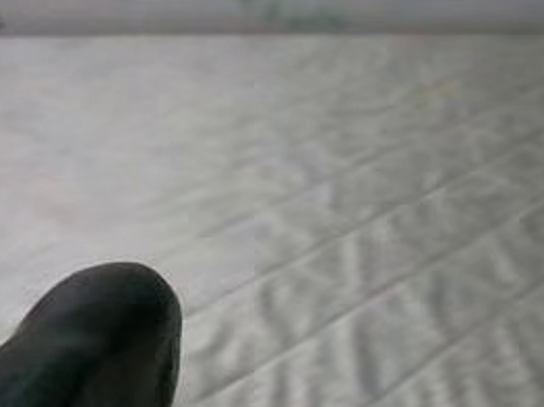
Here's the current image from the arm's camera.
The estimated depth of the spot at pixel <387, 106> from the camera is 112.4 cm.
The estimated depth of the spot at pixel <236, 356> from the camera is 69.8 cm.
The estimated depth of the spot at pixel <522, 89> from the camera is 115.9 cm.
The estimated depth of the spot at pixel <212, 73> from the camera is 124.5 cm.
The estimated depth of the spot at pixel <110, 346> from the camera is 8.3 cm.
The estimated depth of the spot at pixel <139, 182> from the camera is 96.9 cm.
